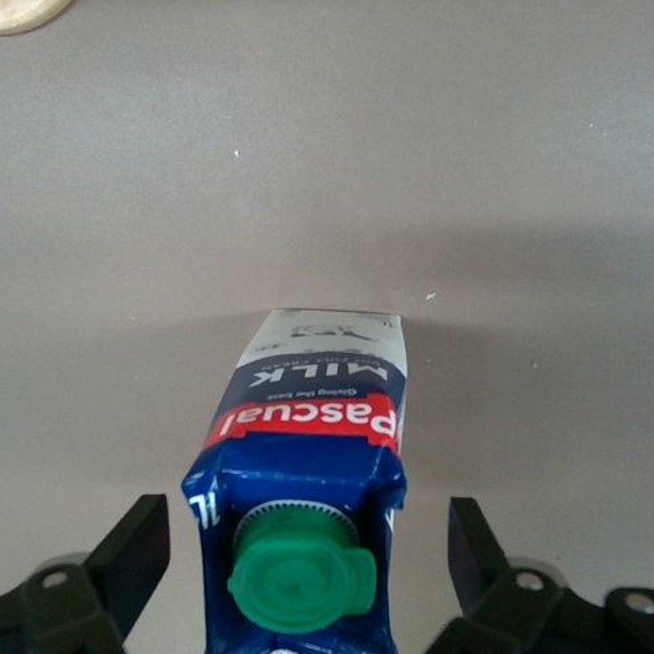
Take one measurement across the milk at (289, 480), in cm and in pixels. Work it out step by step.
Physical size ≈ 5.7 cm
Opposite edges: (183, 480), (406, 480)
Apparent size = 406 - 183 = 223 px
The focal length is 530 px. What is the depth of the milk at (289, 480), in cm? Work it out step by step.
Depth = focal length × physical size / apparent size = 530 × 5.7 / 223 = 13.5 cm
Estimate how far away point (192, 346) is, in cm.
31.7
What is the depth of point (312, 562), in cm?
12.3
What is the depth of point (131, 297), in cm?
31.0
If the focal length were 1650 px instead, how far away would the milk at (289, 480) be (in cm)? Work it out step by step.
Depth = focal length × physical size / apparent size = 1650 × 5.7 / 223 = 42.2 cm
